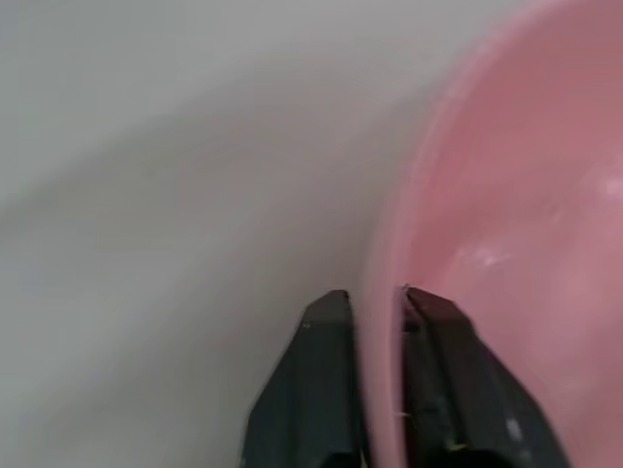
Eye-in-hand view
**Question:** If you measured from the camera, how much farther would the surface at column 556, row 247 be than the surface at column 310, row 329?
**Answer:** about 5.1 cm

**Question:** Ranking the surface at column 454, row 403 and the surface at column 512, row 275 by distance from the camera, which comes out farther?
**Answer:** the surface at column 512, row 275

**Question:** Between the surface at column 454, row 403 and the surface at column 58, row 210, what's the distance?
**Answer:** about 9.6 cm

